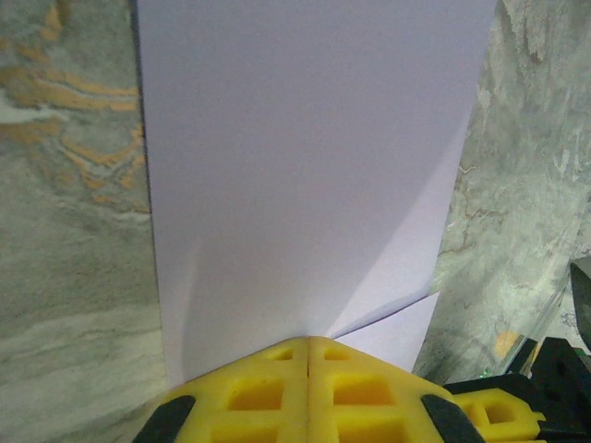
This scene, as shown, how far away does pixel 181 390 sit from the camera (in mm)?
66

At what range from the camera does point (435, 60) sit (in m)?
0.102

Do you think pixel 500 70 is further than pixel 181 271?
Yes

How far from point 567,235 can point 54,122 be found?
50.0 cm

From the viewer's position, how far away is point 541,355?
0.169 m

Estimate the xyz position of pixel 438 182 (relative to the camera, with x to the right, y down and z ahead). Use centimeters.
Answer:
(4.8, -1.4, 12.5)

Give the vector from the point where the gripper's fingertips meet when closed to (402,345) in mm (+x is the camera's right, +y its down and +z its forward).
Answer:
(39, 14, 50)

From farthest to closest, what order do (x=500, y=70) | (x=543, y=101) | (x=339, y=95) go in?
(x=543, y=101)
(x=500, y=70)
(x=339, y=95)

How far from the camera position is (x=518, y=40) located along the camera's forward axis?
14.2cm

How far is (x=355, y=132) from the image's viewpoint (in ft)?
0.278

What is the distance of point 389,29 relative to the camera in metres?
0.083

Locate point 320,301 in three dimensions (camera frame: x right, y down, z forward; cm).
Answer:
(0.5, 2.1, 9.4)

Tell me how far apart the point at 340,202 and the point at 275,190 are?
0.022 meters

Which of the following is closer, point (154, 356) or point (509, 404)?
point (154, 356)

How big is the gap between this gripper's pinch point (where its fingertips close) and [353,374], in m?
0.025

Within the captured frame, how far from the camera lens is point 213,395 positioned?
0.064 metres

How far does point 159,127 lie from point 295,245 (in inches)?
1.55

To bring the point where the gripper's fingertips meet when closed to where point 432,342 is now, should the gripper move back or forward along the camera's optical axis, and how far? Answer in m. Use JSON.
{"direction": "forward", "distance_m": 0.077}

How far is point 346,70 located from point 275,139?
0.024m

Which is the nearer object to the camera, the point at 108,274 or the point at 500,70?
the point at 108,274

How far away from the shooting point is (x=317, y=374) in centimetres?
7.0

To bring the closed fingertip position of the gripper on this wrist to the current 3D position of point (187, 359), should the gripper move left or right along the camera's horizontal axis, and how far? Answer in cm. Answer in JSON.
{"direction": "left", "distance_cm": 2.2}

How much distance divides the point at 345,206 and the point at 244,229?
31 mm

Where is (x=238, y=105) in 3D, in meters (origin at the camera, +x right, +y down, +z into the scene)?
(-0.010, -0.020, 0.061)

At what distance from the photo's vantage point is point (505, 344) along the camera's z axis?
31.6cm

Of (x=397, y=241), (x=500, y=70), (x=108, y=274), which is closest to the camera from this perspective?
(x=108, y=274)
